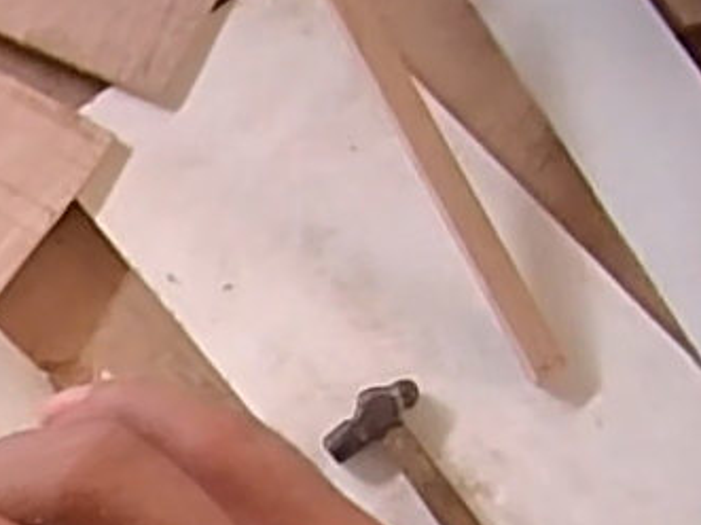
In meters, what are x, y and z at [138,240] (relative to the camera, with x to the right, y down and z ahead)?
(-0.134, -0.014, 0.753)

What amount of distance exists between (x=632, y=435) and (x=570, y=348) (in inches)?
2.36

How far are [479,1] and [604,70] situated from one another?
10.0cm

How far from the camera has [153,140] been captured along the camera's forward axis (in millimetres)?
768

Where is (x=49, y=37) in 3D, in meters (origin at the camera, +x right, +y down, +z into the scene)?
(-0.202, -0.152, 0.789)

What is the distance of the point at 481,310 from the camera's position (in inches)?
28.56

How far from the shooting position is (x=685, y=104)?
2.465 feet

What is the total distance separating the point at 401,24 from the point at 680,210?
0.229 metres

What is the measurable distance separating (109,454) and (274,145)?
1.949 feet

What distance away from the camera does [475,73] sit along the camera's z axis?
80.6cm

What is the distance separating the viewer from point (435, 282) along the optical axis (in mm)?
733

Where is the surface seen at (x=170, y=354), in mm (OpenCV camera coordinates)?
(-112, 57, 746)

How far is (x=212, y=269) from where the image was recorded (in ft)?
2.450

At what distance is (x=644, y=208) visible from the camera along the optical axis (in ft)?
2.453

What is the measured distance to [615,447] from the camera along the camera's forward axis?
0.700 metres

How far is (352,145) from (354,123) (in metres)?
0.015

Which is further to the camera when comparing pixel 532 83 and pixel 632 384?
pixel 532 83

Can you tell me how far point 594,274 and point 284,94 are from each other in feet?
0.753

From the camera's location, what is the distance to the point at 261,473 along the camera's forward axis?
209 mm
